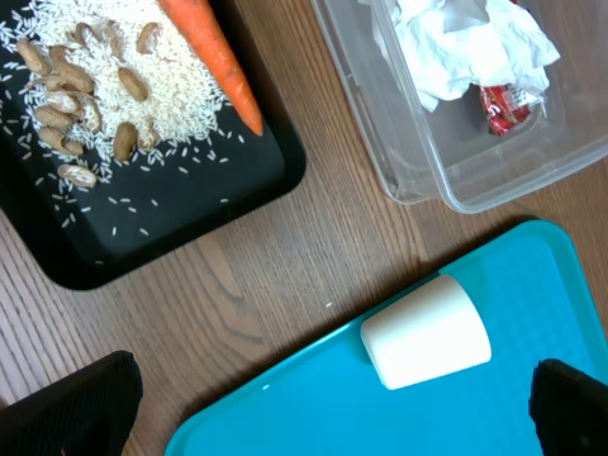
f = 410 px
which one's closer to the fingertips, the teal tray @ column 317, row 407 or the white cup @ column 424, row 336?
white cup

From the camera's view, to reach the teal tray @ column 317, row 407, which way must the black tray @ column 84, row 255 travel horizontally?
right

To avoid the carrot @ column 185, row 18, does the gripper need to move down or up in the image?
down

Which sideways direction should the gripper take to stay clear of the carrot @ column 185, row 18?
right

The teal tray @ column 317, row 407 is the goal: which vertical direction on screen gets the black tray @ column 84, row 255 there?
down

